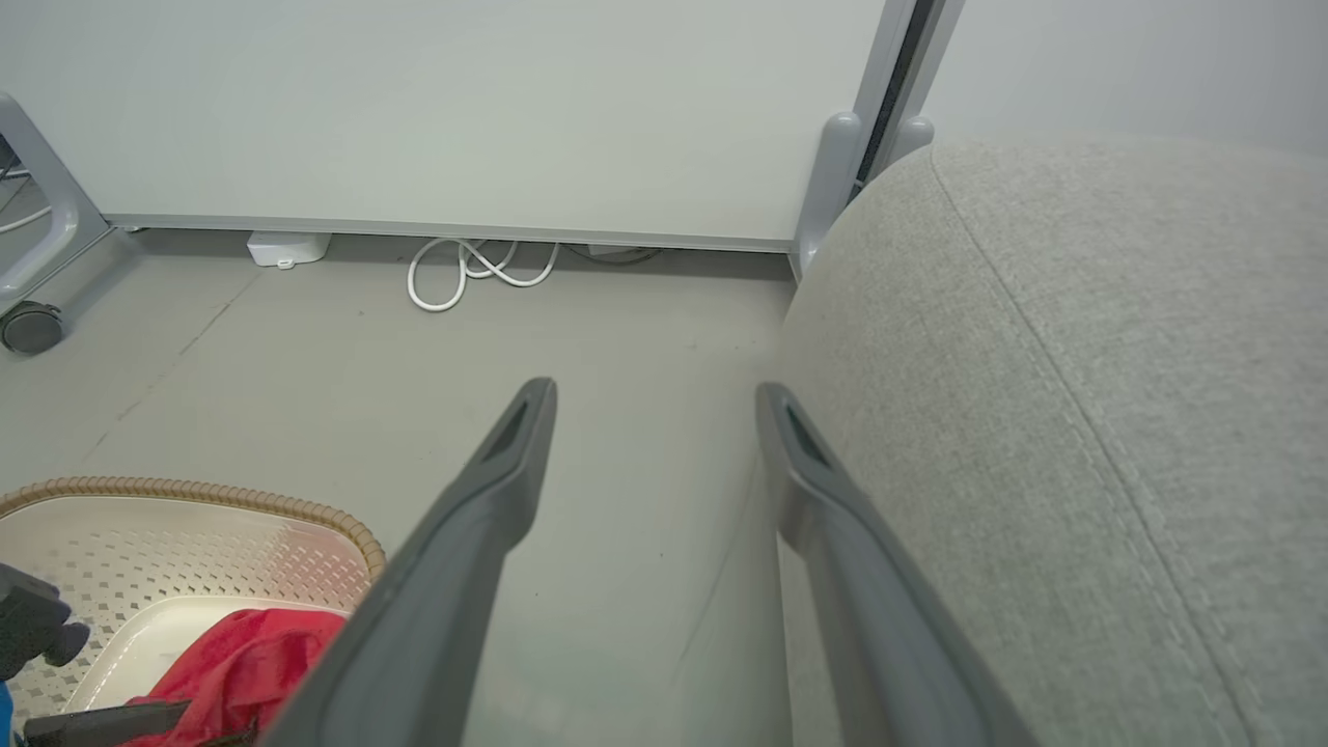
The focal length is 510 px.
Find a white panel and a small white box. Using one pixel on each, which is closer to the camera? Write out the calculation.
White panel: pixel (468, 103), depth: about 53.4 cm
Small white box: pixel (284, 247), depth: about 68.3 cm
Comparison: 53.4 < 68.3
Closer: white panel
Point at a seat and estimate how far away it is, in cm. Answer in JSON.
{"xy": [1088, 414], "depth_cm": 14.5}
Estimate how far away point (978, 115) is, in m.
0.534
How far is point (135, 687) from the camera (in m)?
0.350
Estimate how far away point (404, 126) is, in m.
0.552
